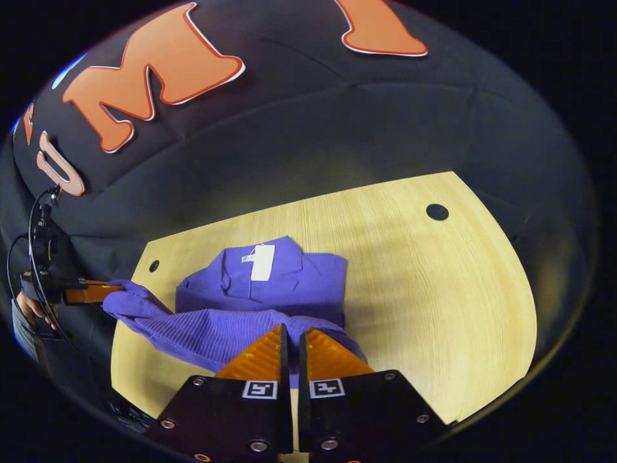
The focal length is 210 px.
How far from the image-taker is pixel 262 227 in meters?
0.517

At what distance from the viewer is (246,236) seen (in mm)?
509

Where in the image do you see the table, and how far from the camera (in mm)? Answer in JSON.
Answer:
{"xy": [451, 308], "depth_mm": 255}

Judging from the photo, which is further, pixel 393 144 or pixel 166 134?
pixel 393 144

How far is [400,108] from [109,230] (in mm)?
970

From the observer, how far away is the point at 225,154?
1.152 ft

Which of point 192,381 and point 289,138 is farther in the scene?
point 289,138

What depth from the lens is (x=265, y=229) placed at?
509 mm

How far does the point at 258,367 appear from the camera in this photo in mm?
82

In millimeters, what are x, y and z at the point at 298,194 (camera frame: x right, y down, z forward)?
(-24, -104, 507)

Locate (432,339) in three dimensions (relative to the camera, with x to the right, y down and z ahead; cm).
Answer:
(19.6, 18.0, 23.1)

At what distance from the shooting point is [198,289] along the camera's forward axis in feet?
1.332

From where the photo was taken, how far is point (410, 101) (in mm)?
269

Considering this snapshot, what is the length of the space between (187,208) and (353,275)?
0.458 meters

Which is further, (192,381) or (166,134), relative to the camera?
(166,134)

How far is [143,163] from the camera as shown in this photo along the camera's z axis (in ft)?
1.032

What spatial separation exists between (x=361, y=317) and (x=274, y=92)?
1.389 feet

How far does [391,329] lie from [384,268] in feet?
0.412
